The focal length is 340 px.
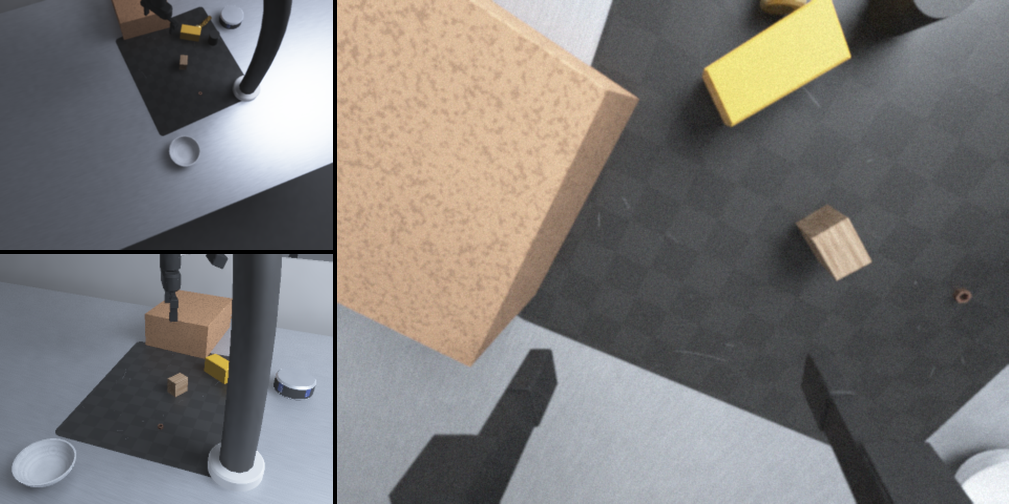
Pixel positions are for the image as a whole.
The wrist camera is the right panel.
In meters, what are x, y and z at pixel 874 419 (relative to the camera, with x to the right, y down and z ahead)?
(0.187, 0.156, 0.318)

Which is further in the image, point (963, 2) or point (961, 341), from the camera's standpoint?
point (961, 341)

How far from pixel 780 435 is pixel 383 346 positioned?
386 mm

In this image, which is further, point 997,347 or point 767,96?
point 997,347

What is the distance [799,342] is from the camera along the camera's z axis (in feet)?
0.955

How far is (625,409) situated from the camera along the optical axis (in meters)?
0.332

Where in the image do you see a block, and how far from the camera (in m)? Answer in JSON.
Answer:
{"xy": [834, 242], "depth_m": 0.218}

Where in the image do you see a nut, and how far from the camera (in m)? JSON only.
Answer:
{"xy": [963, 297], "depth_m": 0.266}

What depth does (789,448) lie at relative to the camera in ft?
1.113

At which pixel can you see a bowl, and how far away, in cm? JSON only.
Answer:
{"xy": [989, 481], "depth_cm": 33.5}

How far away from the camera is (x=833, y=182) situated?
0.788 feet

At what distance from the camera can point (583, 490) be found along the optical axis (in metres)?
0.379

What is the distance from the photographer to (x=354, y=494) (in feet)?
1.328

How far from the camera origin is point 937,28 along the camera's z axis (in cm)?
20.4

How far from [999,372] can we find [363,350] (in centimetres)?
57.1

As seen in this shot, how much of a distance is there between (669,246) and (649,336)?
3.36 inches

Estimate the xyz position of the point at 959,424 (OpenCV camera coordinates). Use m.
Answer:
(0.265, 0.160, 0.316)

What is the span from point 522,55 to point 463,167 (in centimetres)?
5.8

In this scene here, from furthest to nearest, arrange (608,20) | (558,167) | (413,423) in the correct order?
(413,423), (608,20), (558,167)

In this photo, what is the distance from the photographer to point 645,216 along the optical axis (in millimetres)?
257

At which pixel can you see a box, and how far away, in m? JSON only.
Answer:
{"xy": [459, 164], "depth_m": 0.157}
